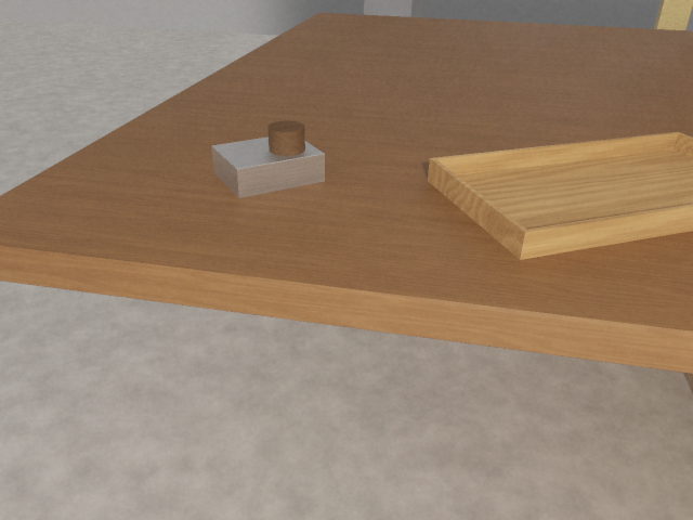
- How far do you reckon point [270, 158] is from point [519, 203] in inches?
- Approximately 8.2 inches.
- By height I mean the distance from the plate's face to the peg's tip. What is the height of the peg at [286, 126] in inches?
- Approximately 0.8 inches.
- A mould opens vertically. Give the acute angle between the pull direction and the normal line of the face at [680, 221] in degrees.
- Approximately 90°.
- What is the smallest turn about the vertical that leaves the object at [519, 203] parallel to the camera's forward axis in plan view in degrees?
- Approximately 71°.
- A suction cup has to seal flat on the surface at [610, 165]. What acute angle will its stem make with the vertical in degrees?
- Approximately 0°.
